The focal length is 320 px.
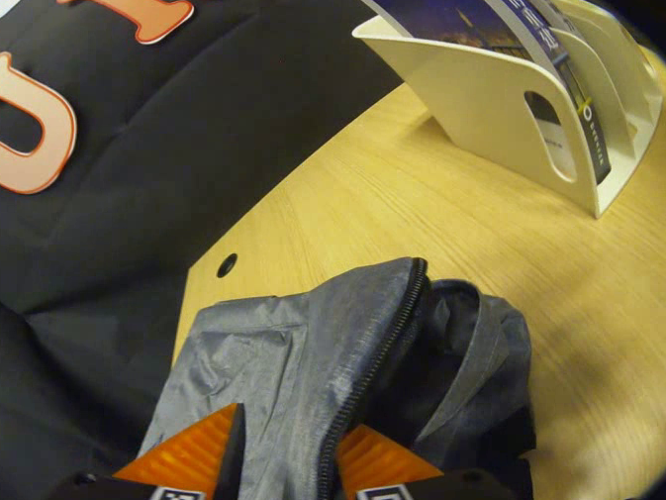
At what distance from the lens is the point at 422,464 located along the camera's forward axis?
0.081 m

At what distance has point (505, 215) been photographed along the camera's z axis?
254mm

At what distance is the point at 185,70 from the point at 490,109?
1.685 feet

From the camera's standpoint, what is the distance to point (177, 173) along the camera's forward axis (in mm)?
576

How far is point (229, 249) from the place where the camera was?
1.999 feet

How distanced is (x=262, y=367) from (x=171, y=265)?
1.795 ft

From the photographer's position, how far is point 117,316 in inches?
28.44

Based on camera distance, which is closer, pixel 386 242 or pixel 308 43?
pixel 386 242

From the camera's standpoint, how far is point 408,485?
0.063 m

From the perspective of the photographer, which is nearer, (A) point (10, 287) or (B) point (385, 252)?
(B) point (385, 252)

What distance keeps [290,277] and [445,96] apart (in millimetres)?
304

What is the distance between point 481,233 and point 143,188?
61.6 centimetres

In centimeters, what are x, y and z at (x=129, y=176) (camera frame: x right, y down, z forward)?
(-40.7, -18.3, 53.9)

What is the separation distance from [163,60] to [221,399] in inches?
24.45

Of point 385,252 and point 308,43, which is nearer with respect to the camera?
point 385,252

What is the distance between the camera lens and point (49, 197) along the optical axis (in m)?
0.484

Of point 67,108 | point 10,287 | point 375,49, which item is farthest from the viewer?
point 10,287

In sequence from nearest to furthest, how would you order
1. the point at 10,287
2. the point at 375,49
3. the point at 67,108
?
the point at 375,49
the point at 67,108
the point at 10,287

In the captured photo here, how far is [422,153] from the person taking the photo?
0.395 meters

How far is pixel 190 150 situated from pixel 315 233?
0.345m

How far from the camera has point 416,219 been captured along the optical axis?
325mm

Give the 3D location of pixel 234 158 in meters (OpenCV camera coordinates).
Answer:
(-0.193, -0.214, 0.599)

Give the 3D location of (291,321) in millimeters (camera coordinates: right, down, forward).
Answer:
(-39, 78, 295)
